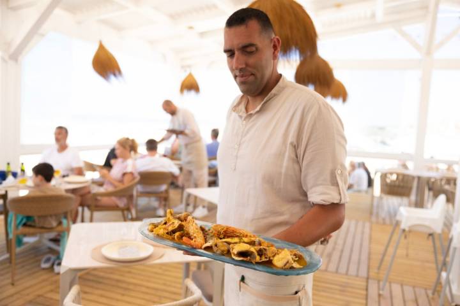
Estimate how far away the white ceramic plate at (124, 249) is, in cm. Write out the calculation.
Edges: (100, 251), (153, 251)
True span: about 26.2 cm
Apparent span = 153 - 100 = 53 px
Focal length: about 370 px
Distance from the camera = focal length * true span / apparent span = 370 * 26.2 / 53 = 182.9 cm
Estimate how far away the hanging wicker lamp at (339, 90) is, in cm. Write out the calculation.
Edges: (338, 79), (332, 99)
True span: about 28.1 cm
Apparent span = sqrt((338 - 332)^2 + (99 - 79)^2) = 21 px
Distance from the camera = focal length * true span / apparent span = 370 * 28.1 / 21 = 495.1 cm
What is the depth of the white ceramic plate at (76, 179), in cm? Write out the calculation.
Edges: (62, 178), (90, 179)
True span: about 31.8 cm
Apparent span = sqrt((90 - 62)^2 + (179 - 178)^2) = 28 px
Distance from the camera = focal length * true span / apparent span = 370 * 31.8 / 28 = 420.2 cm
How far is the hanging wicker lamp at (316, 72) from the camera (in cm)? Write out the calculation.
Edges: (294, 75), (334, 75)
True span: about 32.5 cm
Apparent span = 334 - 294 = 40 px
Distance from the camera = focal length * true span / apparent span = 370 * 32.5 / 40 = 300.6 cm
